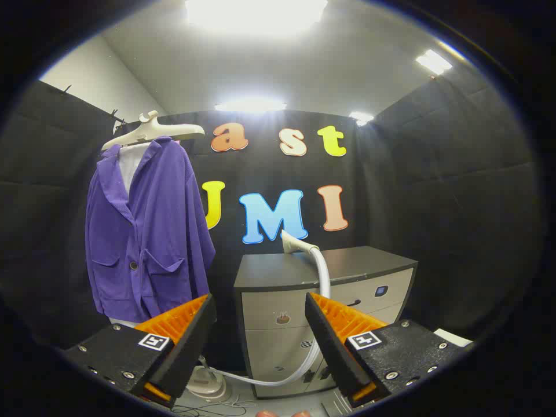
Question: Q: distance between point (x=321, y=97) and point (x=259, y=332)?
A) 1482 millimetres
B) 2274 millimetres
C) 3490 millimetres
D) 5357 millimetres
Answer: C

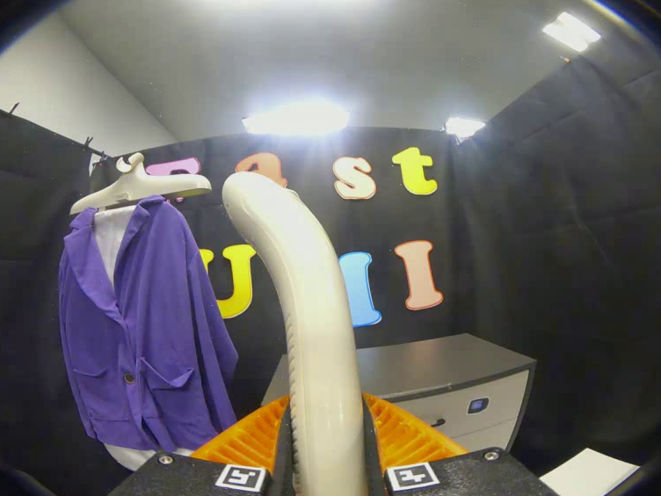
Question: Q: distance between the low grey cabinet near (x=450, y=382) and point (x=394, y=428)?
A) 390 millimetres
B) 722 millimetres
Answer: A

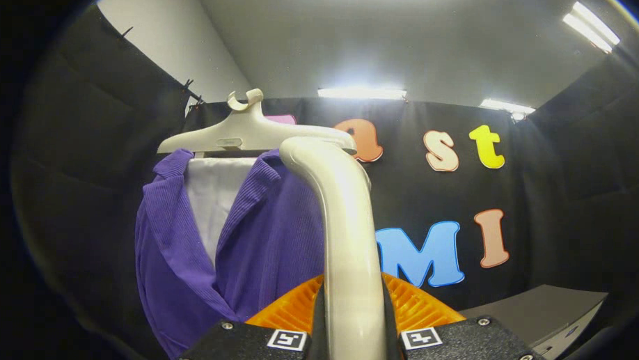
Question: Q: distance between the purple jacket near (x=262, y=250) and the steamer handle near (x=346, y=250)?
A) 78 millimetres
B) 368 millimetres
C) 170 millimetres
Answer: C

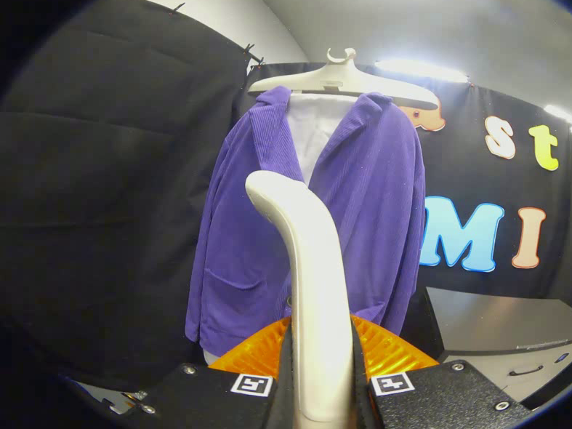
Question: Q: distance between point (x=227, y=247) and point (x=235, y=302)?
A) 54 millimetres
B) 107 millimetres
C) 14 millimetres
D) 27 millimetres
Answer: B

